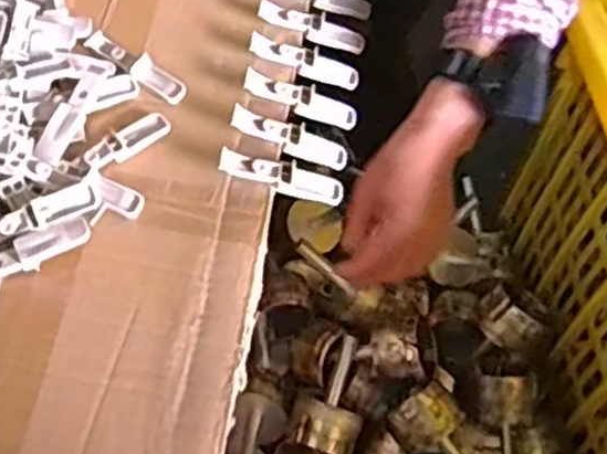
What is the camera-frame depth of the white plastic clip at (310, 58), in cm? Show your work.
Edges: (249, 41), (358, 82)
Actual span parallel to the image plane ≈ 10.3 cm
Span in pixels = √((358 − 249)² + (82 − 41)²) = 116 px
Focal length ≈ 820 px
Distance from the camera = focal length × actual span ÷ span in pixels = 820 × 10.3 ÷ 116 = 72.8 cm
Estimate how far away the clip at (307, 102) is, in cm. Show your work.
Edges: (244, 81), (356, 119)
Actual span parallel to the image plane ≈ 10.1 cm
Span in pixels = √((356 − 244)² + (119 − 81)²) = 118 px
Distance from the camera = focal length × actual span ÷ span in pixels = 820 × 10.1 ÷ 118 = 70.2 cm
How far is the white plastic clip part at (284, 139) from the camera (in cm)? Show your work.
Edges: (232, 110), (348, 165)
Actual span parallel to the image plane ≈ 10.5 cm
Span in pixels = √((348 − 232)² + (165 − 110)²) = 128 px
Distance from the camera = focal length × actual span ÷ span in pixels = 820 × 10.5 ÷ 128 = 67.3 cm
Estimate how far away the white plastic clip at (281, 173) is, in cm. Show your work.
Edges: (219, 157), (343, 196)
Actual span parallel to the image plane ≈ 10.4 cm
Span in pixels = √((343 − 219)² + (196 − 157)²) = 130 px
Distance from the camera = focal length × actual span ÷ span in pixels = 820 × 10.4 ÷ 130 = 65.6 cm
